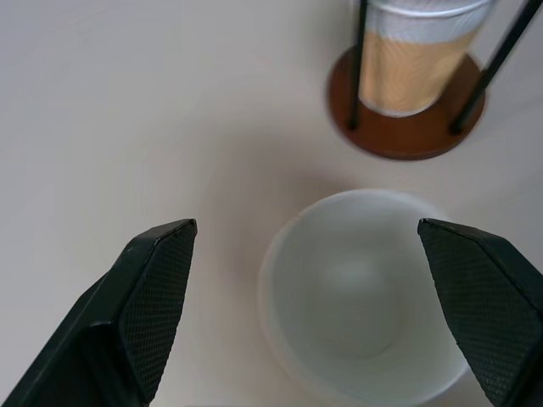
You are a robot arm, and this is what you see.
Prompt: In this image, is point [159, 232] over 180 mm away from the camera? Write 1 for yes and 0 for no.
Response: 0

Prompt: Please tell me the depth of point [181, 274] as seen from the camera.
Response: 9.0 cm

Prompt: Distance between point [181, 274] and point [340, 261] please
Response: 12.2 cm

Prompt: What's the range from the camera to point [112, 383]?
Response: 6.1 cm

